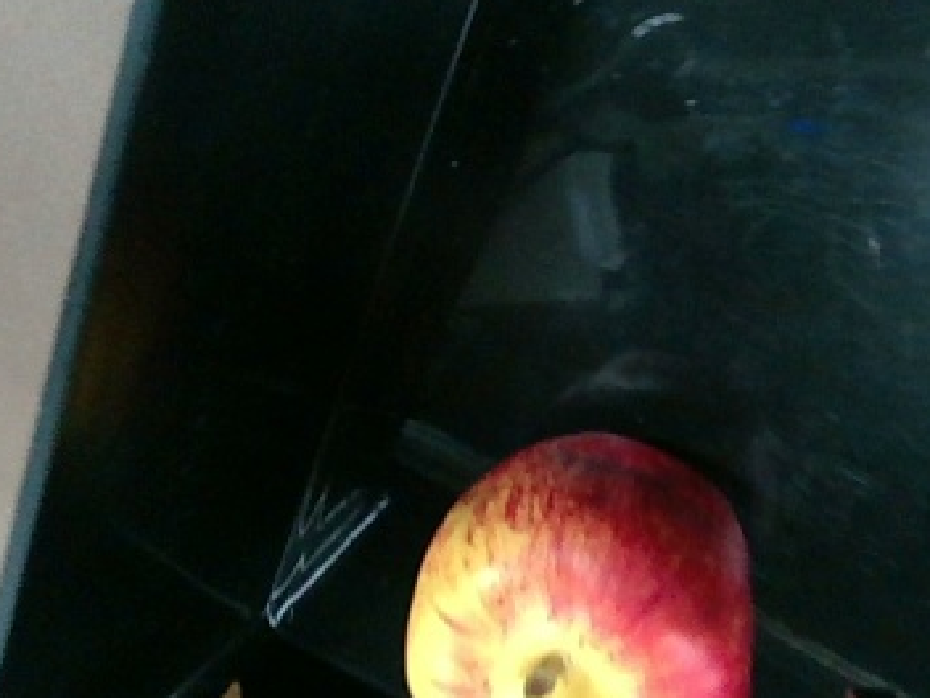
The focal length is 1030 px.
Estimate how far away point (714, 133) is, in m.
0.219
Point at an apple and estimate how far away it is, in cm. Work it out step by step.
Location: (579, 627)
Opposite edges: (408, 627), (751, 627)
Size in the image = 751 - 408 = 343 px
Actual size ≈ 6.5 cm
Distance = focal length × actual size / size in the image = 1030 × 6.5 / 343 = 19.5 cm
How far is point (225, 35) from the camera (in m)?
0.150
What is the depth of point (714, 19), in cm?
21.4
